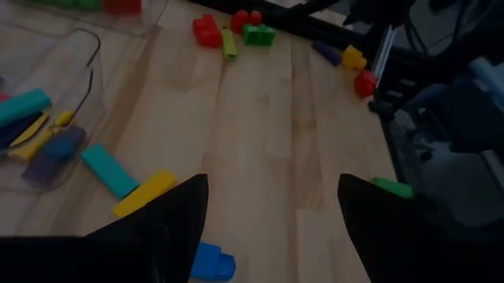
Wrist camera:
How much jaw opening does the chunky red block located at x=205, y=30 require? (in cm)
4.3 centimeters.
what depth is the chunky red block located at x=205, y=30 at
(in cm)
47.7 centimeters.
Which is farther from the spot the photo was taken from, the chunky green block located at x=260, y=34 or the yellow block located at x=160, y=183?
The chunky green block.
How far apart, point to point, are the chunky green block located at x=260, y=34 and the chunky red block located at x=205, y=30? (in cm)
11.2 centimeters.
